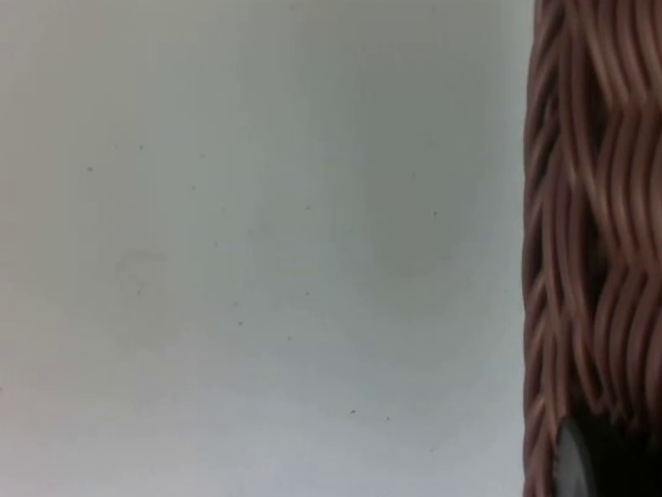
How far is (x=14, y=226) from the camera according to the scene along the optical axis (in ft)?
0.750

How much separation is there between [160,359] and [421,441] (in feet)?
0.369

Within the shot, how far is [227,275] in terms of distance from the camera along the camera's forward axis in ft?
0.853

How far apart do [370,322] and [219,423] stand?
67 millimetres

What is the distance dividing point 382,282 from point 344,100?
0.069 m

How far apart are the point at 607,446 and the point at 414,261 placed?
16.8 centimetres

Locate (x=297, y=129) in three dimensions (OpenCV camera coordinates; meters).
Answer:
(-0.012, -0.042, 0.267)

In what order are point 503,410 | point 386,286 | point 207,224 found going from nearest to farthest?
1. point 207,224
2. point 386,286
3. point 503,410

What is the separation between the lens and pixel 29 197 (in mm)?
230

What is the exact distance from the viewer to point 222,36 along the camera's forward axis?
0.252 meters

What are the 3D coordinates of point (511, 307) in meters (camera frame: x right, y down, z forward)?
(0.075, 0.025, 0.318)

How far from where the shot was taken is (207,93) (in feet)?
0.825

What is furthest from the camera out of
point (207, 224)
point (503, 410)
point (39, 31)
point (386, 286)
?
point (503, 410)

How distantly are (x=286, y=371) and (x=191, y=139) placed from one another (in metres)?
0.088

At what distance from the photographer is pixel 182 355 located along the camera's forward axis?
0.838 ft

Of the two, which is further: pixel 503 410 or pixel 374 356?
pixel 503 410

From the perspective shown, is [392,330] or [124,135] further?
[392,330]

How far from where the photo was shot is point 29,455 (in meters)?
0.236

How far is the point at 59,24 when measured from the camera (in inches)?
9.02

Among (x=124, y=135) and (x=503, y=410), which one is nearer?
(x=124, y=135)

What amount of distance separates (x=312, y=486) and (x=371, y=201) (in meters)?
0.107

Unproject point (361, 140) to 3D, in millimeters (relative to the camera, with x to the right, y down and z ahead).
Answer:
(11, -39, 278)

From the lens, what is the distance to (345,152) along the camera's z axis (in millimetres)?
276
